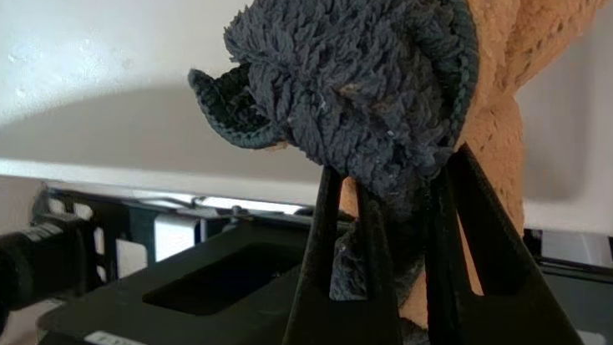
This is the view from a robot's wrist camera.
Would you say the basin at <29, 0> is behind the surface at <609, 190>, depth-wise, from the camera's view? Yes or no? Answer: yes
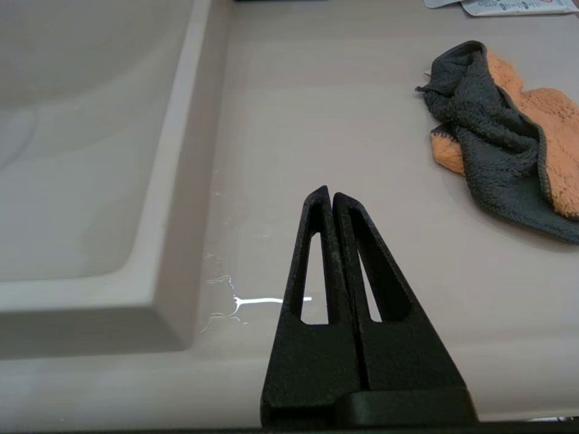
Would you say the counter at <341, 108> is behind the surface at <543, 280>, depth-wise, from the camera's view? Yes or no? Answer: yes
